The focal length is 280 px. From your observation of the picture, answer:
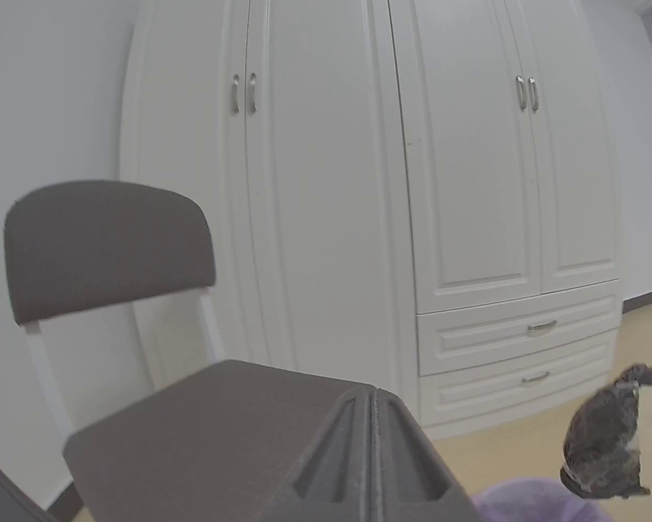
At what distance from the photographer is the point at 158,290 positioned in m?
0.48

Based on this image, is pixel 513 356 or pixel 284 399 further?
pixel 513 356

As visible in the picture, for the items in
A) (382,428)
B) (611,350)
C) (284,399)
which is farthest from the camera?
(611,350)

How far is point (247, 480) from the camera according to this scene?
25.1 cm

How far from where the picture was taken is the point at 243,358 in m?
0.75

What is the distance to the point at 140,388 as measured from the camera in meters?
0.95

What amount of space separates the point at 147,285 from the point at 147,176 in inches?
15.77

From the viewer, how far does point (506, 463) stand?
1.912 feet

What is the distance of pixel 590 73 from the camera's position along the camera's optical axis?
1.853 ft

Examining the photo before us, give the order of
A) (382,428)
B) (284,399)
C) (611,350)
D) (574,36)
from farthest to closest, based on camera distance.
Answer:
(611,350), (574,36), (284,399), (382,428)

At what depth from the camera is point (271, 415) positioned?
0.37 m

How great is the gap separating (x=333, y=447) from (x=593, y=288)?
1040 mm

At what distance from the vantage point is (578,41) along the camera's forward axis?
1.803 feet

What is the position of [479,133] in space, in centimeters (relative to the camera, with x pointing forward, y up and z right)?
(63.4, 34.5, 40.5)

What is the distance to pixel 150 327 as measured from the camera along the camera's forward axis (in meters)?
0.75

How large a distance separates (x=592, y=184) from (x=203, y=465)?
1144 mm

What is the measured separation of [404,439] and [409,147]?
699 millimetres

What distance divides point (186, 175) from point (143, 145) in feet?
0.58

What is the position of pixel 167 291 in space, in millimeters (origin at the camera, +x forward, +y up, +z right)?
(502, -58, -301)

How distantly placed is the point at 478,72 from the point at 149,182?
3.158 ft

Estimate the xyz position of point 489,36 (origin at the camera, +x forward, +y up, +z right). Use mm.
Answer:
(589, 668, 460)

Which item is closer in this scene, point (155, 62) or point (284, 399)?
point (284, 399)
